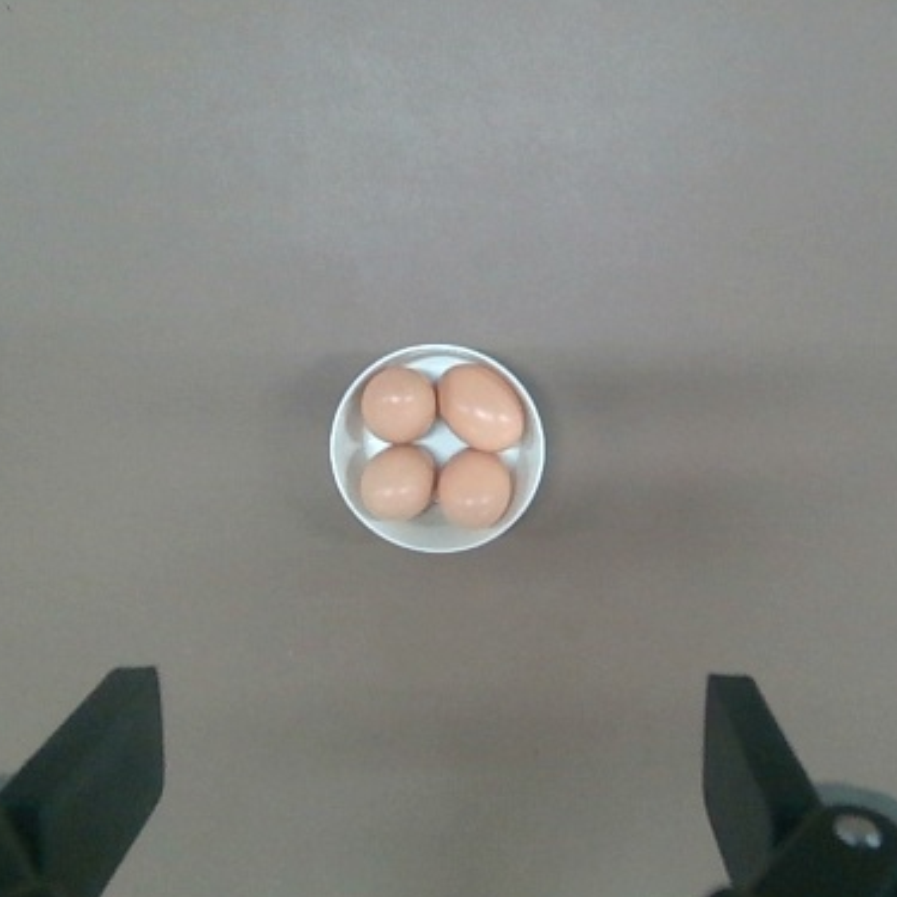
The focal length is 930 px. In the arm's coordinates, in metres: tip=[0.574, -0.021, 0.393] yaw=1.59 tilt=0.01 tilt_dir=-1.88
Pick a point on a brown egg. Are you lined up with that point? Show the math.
Brown egg: pixel (479, 403)
Spot straight below the gripper: (484, 395)
Error right in the picture: about -0.003 m
Error up in the picture: about -0.004 m
Picture right, in the arm's axes = (cos(yaw), sin(yaw)) = (cos(1.59), sin(1.59)) = (-0.019, 1.000)
Picture up, in the arm's axes = (-sin(yaw), cos(yaw)) = (-1.000, -0.019)
Move = error right * picture right + error up * picture up = -0.003 * (-0.019, 1.000) + (-0.004) * (-1.000, -0.019) = (0.004, -0.003) m
Target = tip + move = (0.574, -0.021) + (0.004, -0.003) = (0.578, -0.024) m
Length of the move = sqrt(0.004^2 + (-0.003)^2) = 0.005 m
Lined up (within 0.02 m)? 0.005 < 0.02, so yes
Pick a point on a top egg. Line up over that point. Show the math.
Top egg: pixel (398, 393)
Spot straight below the gripper: (484, 395)
Error right in the picture: about -0.047 m
Error up in the picture: about 0.003 m
Picture right, in the arm's axes = (cos(yaw), sin(yaw)) = (cos(1.59), sin(1.59)) = (-0.019, 1.000)
Picture up, in the arm's axes = (-sin(yaw), cos(yaw)) = (-1.000, -0.019)
Move = error right * picture right + error up * picture up = -0.047 * (-0.019, 1.000) + 0.003 * (-1.000, -0.019) = (-0.002, -0.047) m
Target = tip + move = (0.574, -0.021) + (-0.002, -0.047) = (0.572, -0.068) m
Length of the move = sqrt((-0.002)^2 + (-0.047)^2) = 0.047 m
Lined up before the move (within 0.02 m)? 0.047 >= 0.02, so no
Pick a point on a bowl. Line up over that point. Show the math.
Bowl: pixel (426, 534)
Spot straight below the gripper: (484, 395)
Error right in the picture: about -0.035 m
Error up in the picture: about -0.079 m
Picture right, in the arm's axes = (cos(yaw), sin(yaw)) = (cos(1.59), sin(1.59)) = (-0.019, 1.000)
Picture up, in the arm's axes = (-sin(yaw), cos(yaw)) = (-1.000, -0.019)
Move = error right * picture right + error up * picture up = -0.035 * (-0.019, 1.000) + (-0.079) * (-1.000, -0.019) = (0.080, -0.033) m
Target = tip + move = (0.574, -0.021) + (0.080, -0.033) = (0.654, -0.054) m
Length of the move = sqrt(0.080^2 + (-0.033)^2) = 0.087 m
Lined up before the move (within 0.02 m)? 0.087 >= 0.02, so no
